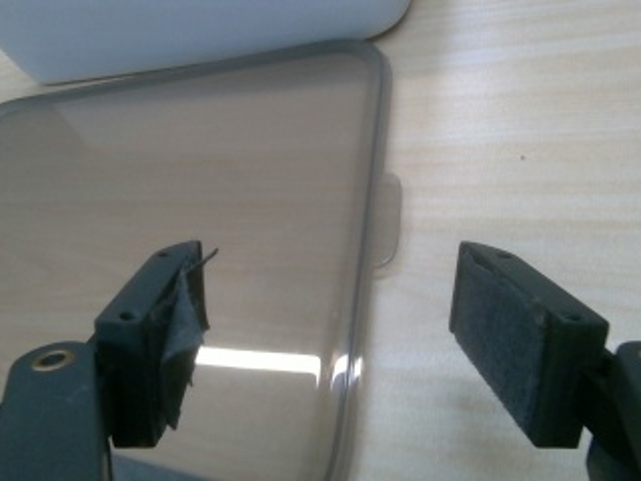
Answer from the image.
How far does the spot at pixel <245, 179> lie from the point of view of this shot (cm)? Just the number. 20.8
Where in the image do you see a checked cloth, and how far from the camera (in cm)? No checked cloth visible
